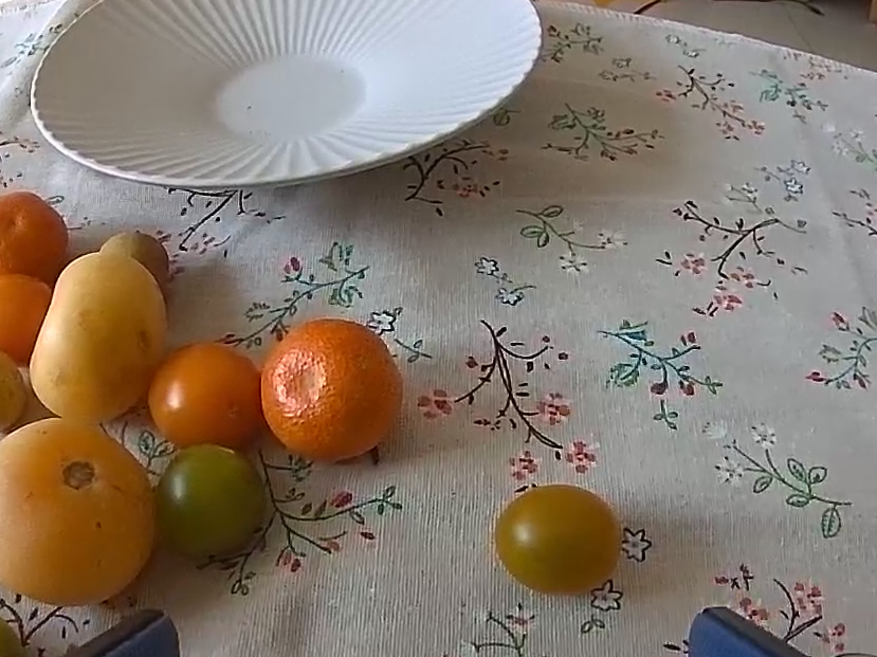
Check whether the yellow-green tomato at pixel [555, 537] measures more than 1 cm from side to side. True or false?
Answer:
true
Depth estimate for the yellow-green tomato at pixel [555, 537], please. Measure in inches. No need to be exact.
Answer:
around 7 in
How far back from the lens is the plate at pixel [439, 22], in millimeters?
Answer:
around 316 mm
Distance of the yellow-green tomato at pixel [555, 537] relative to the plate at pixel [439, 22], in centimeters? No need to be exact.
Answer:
around 25 cm
